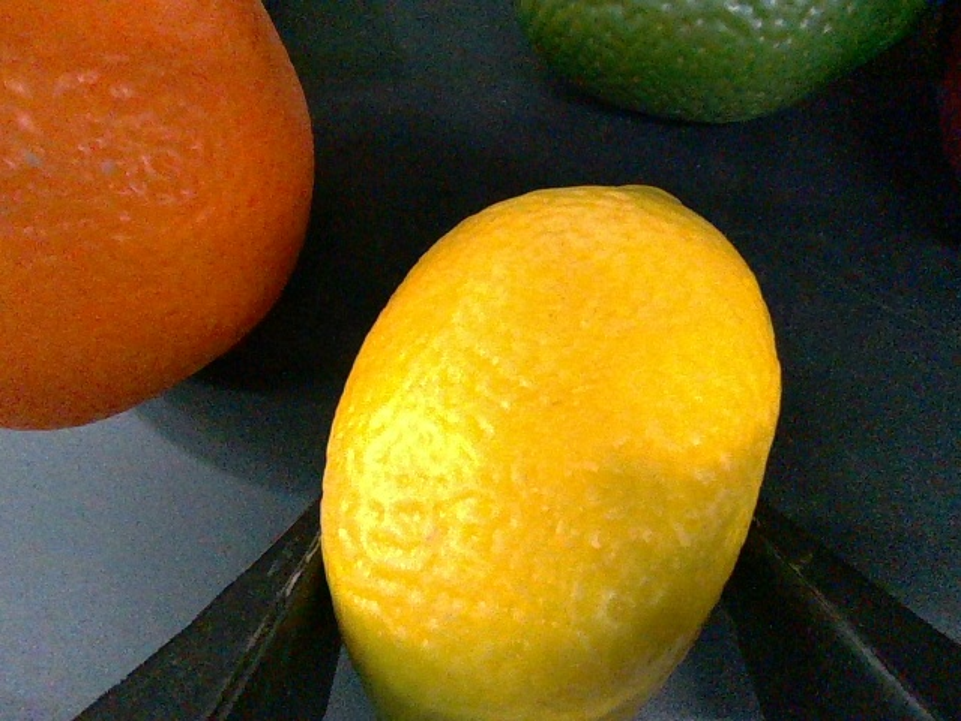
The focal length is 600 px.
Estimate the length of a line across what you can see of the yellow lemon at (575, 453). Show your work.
Physical size ≈ 5.6 cm
Opposite edges: (326, 453), (768, 453)
Size in the image = 768 - 326 = 442 px
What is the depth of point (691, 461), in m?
0.07
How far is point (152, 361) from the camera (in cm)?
8.9
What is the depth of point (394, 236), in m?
0.14
